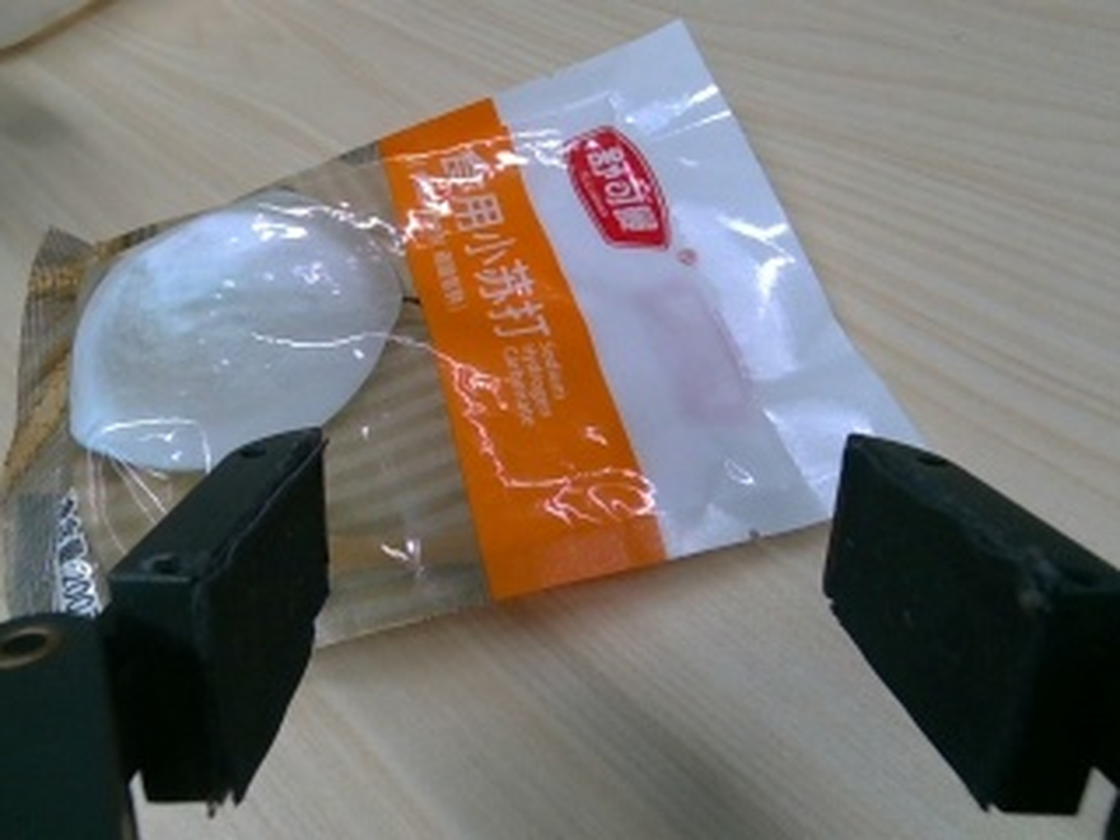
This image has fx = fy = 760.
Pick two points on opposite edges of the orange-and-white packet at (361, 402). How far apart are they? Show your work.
Real span ≈ 21.1 cm
Opposite edges: (7, 523), (802, 253)
Apparent span = √((802 − 7)² + (523 − 253)²) = 840 px
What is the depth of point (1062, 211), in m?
0.205
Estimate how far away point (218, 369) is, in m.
0.176
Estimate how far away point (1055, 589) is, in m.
0.063
